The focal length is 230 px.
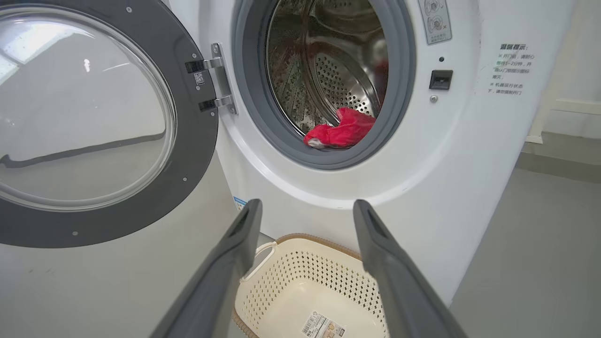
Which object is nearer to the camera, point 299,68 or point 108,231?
point 108,231

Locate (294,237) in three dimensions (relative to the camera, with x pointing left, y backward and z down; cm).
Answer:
(0.9, -50.4, 15.1)

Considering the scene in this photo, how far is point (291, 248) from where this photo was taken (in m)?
0.513

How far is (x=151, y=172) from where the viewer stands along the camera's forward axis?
425 millimetres

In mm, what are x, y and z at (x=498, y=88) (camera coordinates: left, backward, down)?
(-197, -219, -78)

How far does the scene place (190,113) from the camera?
17.21 inches

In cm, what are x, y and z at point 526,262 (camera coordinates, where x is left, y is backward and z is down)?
(-52.8, -50.8, 21.8)

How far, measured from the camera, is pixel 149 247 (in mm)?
692

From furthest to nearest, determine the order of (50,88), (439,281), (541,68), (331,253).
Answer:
(331,253), (439,281), (50,88), (541,68)

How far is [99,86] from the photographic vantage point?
1.108ft

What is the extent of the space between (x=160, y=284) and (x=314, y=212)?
440 millimetres

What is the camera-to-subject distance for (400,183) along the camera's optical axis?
348 mm

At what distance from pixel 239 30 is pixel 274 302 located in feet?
1.785

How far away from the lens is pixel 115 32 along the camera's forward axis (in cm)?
32.8

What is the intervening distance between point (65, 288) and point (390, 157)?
0.867m

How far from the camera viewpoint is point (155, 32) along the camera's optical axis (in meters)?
0.363

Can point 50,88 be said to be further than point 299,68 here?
No

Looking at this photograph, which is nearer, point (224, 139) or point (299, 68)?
point (224, 139)

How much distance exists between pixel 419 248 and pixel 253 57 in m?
0.452

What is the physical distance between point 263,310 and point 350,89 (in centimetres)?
61.1

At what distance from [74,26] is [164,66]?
11.9cm

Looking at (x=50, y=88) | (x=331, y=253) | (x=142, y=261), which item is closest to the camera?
(x=50, y=88)

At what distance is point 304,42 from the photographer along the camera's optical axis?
631 millimetres
